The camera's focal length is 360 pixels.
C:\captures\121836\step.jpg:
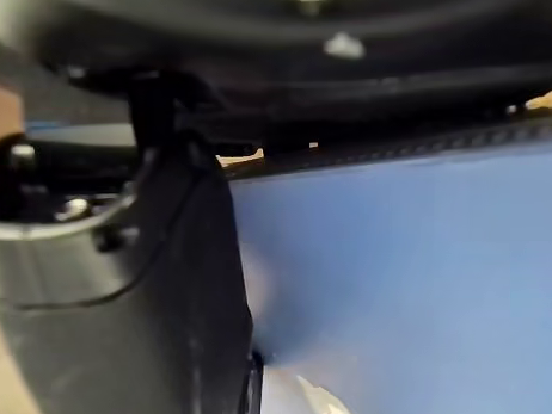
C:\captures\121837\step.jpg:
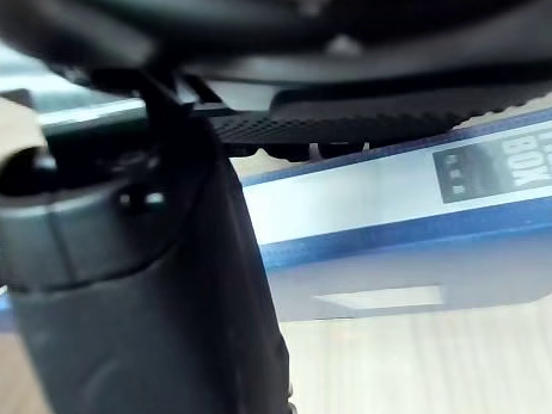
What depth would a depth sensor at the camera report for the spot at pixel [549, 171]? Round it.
9 cm
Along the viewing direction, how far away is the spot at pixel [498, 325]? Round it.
24 cm
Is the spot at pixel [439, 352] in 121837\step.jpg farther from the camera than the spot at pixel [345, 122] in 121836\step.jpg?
yep
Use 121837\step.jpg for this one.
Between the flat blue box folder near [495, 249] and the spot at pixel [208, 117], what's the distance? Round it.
8 cm
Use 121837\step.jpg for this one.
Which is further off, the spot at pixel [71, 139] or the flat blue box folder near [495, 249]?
the flat blue box folder near [495, 249]
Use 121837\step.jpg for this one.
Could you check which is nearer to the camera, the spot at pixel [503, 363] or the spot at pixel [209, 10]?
the spot at pixel [209, 10]
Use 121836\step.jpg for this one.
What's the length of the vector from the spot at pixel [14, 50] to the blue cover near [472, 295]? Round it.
7 cm
